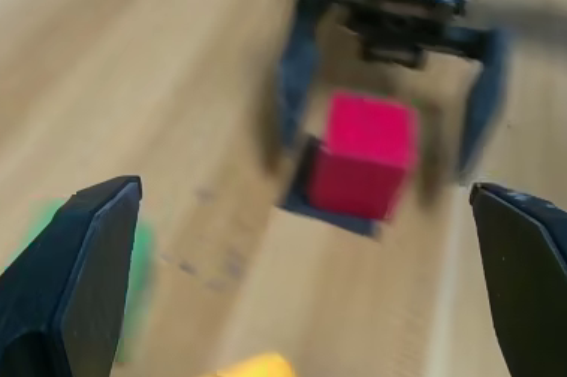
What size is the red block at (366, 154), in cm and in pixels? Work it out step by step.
Physical size ~ 5.5 cm
Opposite edges: (350, 214), (382, 100)
Size in pixels = sqrt((382 - 350)**2 + (214 - 100)**2) = 118 px
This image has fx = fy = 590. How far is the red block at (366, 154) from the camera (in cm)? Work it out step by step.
Depth = focal length * physical size / size in pixels = 590 * 5.5 / 118 = 27.5 cm
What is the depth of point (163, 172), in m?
0.286
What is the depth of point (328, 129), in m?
0.263
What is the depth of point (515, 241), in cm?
10.3
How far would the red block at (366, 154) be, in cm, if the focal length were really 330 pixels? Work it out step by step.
Depth = focal length * physical size / size in pixels = 330 * 5.5 / 118 = 15.4 cm
